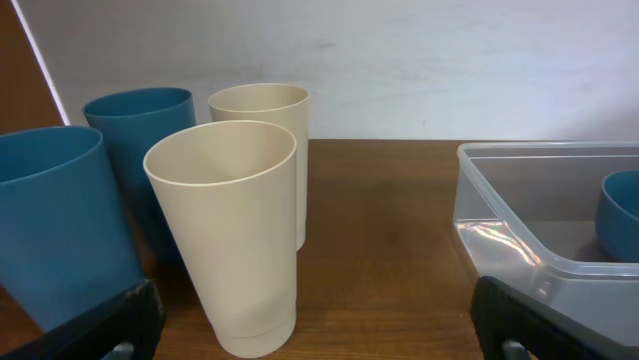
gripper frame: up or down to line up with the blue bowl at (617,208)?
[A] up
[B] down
[B] down
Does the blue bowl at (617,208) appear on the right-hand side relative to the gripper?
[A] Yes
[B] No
[A] Yes
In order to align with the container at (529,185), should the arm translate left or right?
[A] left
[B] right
[B] right
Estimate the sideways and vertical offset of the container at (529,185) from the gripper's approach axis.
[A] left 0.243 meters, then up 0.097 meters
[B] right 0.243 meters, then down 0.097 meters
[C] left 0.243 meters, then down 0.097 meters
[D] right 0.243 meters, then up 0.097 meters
[B] right 0.243 meters, then down 0.097 meters
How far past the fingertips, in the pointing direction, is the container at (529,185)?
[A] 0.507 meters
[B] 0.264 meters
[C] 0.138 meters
[B] 0.264 meters
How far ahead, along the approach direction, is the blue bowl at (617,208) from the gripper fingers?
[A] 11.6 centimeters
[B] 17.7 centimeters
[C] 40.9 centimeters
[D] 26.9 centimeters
[B] 17.7 centimeters
